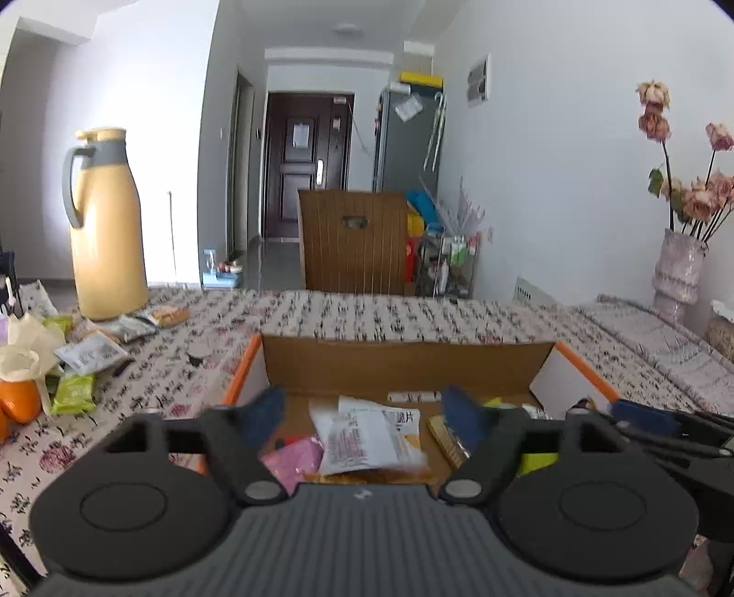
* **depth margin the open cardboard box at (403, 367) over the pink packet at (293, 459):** 5.0 inches
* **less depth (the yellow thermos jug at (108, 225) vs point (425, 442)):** point (425, 442)
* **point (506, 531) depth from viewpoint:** 1.8 inches
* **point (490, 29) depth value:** 62.9 inches
